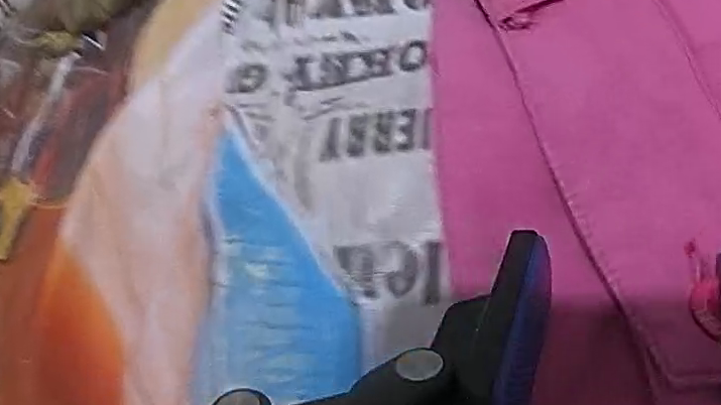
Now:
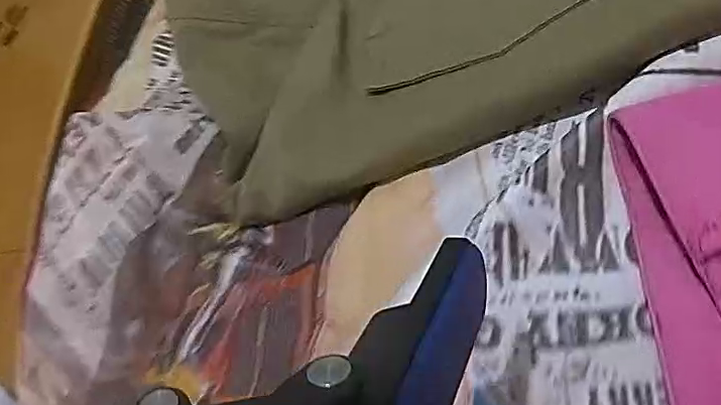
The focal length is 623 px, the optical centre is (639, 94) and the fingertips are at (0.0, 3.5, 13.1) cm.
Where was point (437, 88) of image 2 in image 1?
out of view
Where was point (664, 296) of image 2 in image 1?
[446, 42]
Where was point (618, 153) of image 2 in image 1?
out of view
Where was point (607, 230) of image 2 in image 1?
out of view
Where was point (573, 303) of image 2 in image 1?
[341, 45]
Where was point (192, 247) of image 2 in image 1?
[30, 58]
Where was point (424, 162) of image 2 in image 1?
out of view
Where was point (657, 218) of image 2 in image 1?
out of view
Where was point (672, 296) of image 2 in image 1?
[455, 41]
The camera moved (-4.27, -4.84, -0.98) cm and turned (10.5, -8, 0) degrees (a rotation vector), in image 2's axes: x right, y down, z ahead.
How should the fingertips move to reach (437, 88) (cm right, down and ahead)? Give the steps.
Same point in image 1: out of view, so can't triangulate
Estimated depth ≈ 23.5 cm
Right of the camera ≈ -7.9 cm
Down from the camera ≈ -0.2 cm
From the fingertips = (right, down, depth) − fingertips = (-7.9, -0.2, 23.5) − (0.0, 3.5, 13.1) = (-7.9, -3.7, 10.4) cm
If I closed now, would that point be between the fingertips? no
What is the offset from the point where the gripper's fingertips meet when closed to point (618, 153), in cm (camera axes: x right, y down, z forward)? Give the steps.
Same point in image 1: out of view, so can't triangulate
Estimated depth ≈ 21.1 cm
Right of the camera = (x − centre x) × depth / focal length = (618 − 639) × 21.1 / 623 = -0.7 cm
Down from the camera = (y − centre y) × depth / focal length = (153 − 94) × 21.1 / 623 = 2.0 cm
From the fingertips = (right, down, depth) − fingertips = (-0.7, 2.0, 21.1) − (0.0, 3.5, 13.1) = (-0.7, -1.5, 8.0) cm
If I closed now, would that point be between the fingertips? no
